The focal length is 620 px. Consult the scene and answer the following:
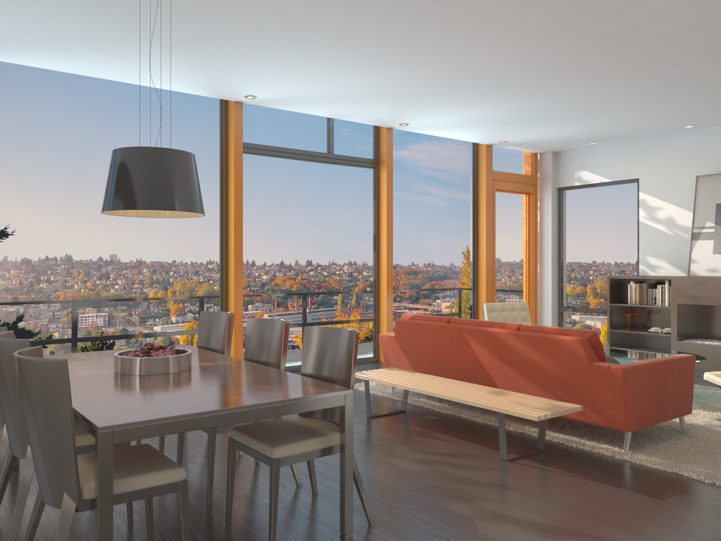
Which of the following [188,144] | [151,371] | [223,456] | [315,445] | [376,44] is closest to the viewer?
[315,445]

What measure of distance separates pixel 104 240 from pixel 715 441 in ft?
18.7

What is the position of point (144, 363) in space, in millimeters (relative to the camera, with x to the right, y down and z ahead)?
(-1172, 536, 3392)

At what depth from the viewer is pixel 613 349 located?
20.7ft

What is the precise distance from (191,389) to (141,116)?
442cm

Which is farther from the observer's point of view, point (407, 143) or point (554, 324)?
point (554, 324)

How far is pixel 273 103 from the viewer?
7115mm

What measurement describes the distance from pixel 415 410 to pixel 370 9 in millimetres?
3375

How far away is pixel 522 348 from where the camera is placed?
476 cm

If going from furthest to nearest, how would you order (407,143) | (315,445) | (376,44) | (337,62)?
(407,143) → (337,62) → (376,44) → (315,445)

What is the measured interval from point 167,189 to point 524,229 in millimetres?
7827

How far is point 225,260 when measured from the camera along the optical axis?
7.11m

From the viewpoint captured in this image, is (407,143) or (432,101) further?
(407,143)

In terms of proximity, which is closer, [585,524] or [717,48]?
[585,524]

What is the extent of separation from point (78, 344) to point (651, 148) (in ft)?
25.8

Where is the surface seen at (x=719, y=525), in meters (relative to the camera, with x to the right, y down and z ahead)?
(1.80, 1.31, 3.14)

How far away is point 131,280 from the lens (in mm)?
6511

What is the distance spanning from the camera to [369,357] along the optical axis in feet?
27.5

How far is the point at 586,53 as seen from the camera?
5.43m

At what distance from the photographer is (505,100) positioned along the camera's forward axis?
274 inches

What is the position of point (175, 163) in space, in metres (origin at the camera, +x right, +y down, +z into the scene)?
(-1.01, -0.55, 3.41)

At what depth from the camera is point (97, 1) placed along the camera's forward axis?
4.36 metres

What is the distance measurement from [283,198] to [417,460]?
4.23m
